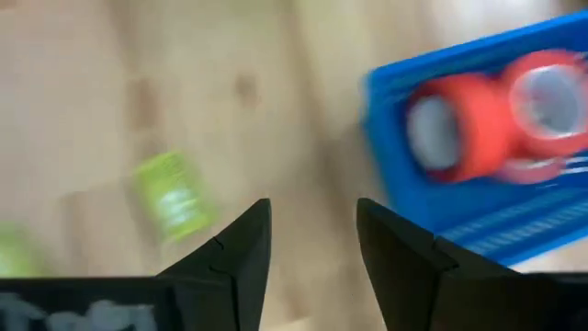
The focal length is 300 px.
Gripper direction (vertical, image) to get away from the blue bin at x=509, y=221: up.
Toward the reddish tape roll at x=544, y=81, the blue bin at x=509, y=221 needs a camera-frame move of 0.001 m right, 0.082 m up and 0.025 m back.
